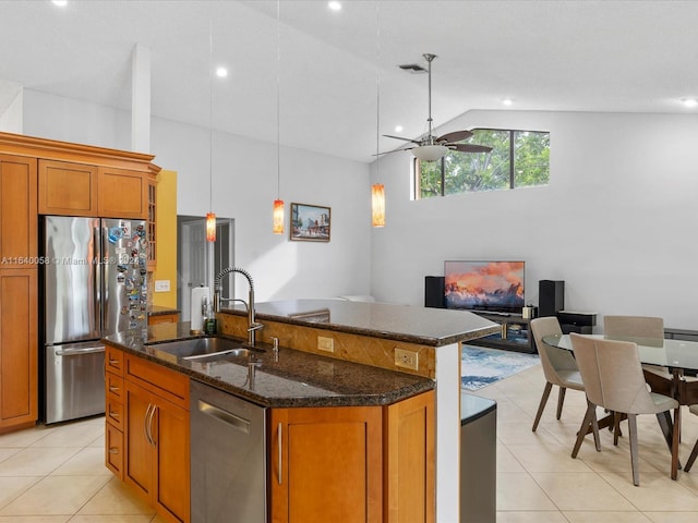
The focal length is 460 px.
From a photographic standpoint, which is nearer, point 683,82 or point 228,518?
point 228,518

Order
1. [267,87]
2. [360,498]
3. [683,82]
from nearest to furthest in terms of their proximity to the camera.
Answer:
[360,498]
[683,82]
[267,87]

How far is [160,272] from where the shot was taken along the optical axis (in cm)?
520

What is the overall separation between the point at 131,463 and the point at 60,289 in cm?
189

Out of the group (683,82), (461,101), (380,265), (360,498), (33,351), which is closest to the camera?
(360,498)

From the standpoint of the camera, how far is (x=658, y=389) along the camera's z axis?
330cm

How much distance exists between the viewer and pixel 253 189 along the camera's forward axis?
7.28 m

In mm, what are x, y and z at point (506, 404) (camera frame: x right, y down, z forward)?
(1519, 1382, 4406)

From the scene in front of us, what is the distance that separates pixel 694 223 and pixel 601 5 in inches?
152

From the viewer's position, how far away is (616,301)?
643 cm

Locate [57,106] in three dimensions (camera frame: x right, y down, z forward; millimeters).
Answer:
(-3363, -1791, 5270)

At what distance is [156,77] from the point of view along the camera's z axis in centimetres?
529

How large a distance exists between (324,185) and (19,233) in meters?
5.36

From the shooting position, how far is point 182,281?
6.58 m

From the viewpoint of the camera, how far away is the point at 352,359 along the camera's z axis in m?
2.14

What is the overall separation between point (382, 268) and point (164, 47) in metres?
5.65

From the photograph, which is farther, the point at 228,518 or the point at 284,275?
the point at 284,275

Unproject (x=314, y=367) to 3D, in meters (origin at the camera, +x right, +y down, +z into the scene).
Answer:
(-0.15, 0.48, 2.06)

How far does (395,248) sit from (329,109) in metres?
3.19

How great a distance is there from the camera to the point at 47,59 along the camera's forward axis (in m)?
4.55

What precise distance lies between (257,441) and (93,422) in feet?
9.82

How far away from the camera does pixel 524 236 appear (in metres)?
7.29
